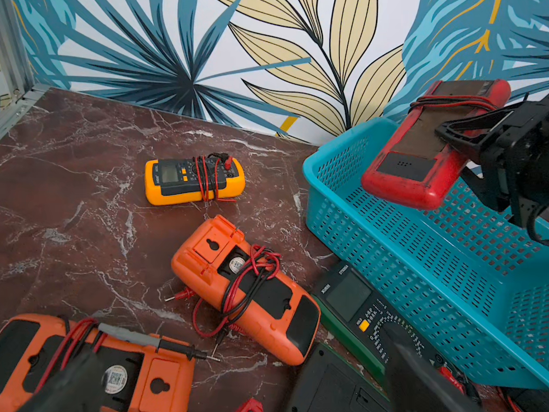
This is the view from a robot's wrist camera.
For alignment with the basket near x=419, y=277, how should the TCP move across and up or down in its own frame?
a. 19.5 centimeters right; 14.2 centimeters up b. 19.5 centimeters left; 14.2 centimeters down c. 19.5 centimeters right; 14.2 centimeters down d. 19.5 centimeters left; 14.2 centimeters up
c. 19.5 centimeters right; 14.2 centimeters down
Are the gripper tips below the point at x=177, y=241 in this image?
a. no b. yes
b. yes
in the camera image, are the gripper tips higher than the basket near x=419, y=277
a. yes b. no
b. no
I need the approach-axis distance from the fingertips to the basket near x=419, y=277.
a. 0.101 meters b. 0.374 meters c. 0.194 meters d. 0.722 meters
c. 0.194 meters
